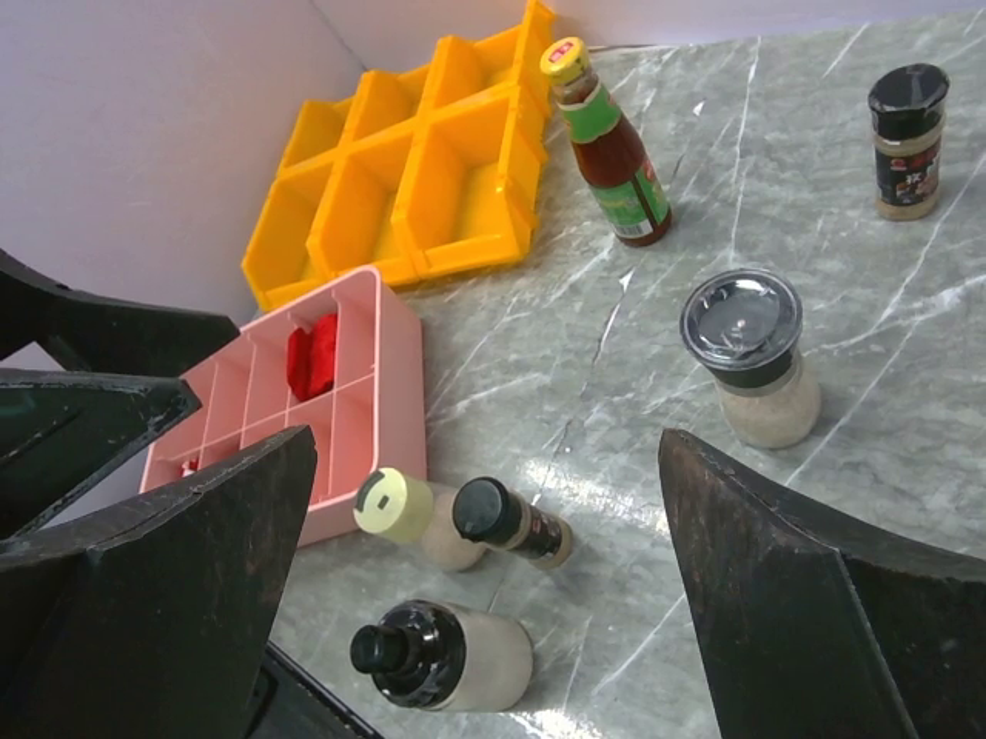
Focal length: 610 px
Give the lateral move that would center the gripper on the black-capped bottle at 433,655. Answer: left by 0.035 meters
how much further forward from the jaw tips to the black-capped spice jar at 490,514 Answer: 0.087 meters
Tell the distance of the fingers tips to the black-topped jar at 741,319. Answer: 0.220 meters
Distance from the jaw tips to the black-capped bottle at 433,655 along the approach axis? Answer: 0.012 meters
